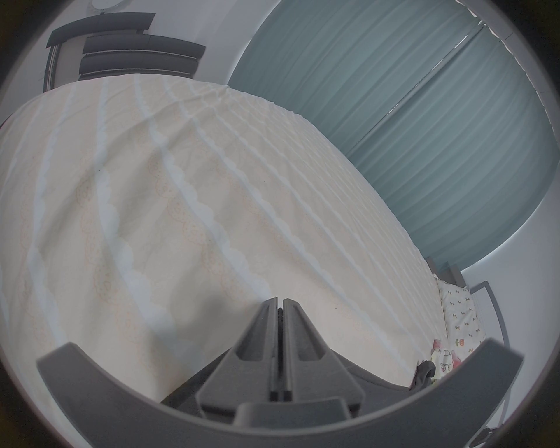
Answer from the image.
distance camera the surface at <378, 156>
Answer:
Somewhere near 106.4 centimeters.
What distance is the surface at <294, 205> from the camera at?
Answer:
The depth is 23.1 centimeters.
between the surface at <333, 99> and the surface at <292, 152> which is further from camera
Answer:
The surface at <333, 99>.
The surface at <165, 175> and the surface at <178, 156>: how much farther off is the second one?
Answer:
Looks like 2.2 centimeters.
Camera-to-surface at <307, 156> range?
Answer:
Approximately 41.6 centimeters.
